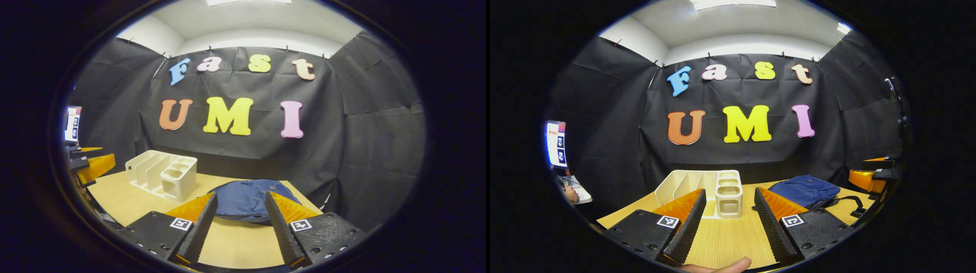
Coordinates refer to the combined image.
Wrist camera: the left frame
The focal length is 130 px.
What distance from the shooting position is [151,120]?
35.45 inches

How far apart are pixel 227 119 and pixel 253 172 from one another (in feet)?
1.51

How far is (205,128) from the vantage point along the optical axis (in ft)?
2.89

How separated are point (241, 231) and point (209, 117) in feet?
2.71

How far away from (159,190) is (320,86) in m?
1.30

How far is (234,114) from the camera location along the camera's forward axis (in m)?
0.86

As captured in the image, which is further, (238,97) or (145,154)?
(238,97)

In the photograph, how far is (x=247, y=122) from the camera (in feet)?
2.79

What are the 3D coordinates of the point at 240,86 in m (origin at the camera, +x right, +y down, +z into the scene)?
(-0.002, -0.549, 0.861)

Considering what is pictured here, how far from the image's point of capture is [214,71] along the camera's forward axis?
0.87 m

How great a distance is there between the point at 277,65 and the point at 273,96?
38.9cm

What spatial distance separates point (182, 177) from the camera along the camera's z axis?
0.42 meters

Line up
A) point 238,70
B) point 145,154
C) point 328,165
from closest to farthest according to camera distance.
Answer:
1. point 145,154
2. point 328,165
3. point 238,70

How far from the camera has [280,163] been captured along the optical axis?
84.7 centimetres

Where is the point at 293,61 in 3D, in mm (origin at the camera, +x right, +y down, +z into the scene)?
(467, -873, 773)

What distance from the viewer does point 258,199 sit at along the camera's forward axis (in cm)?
41.1

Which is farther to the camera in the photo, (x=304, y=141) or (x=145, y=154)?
(x=304, y=141)
